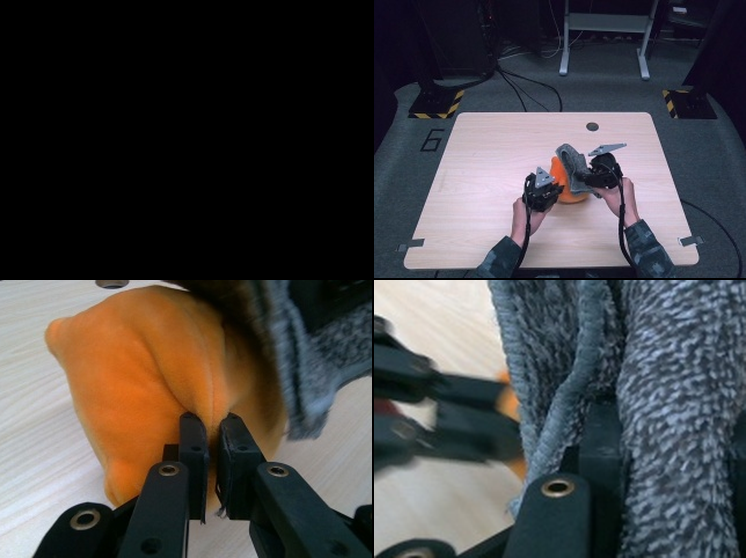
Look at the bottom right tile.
which is nearer, the point at (495, 376) or the grey towel at (679, 317)
a: the point at (495, 376)
b: the grey towel at (679, 317)
b

Need depth of the point at (437, 364) from the camera.
a: 46.0 centimetres
b: 32.5 centimetres
b

I need to know: is the point at (532, 323) over 20 centimetres from the camera?
a: Yes
b: No
b

The point at (409, 439) is how far from the camera?
a: 29.1 centimetres
b: 57.3 centimetres
c: 14.7 centimetres
c

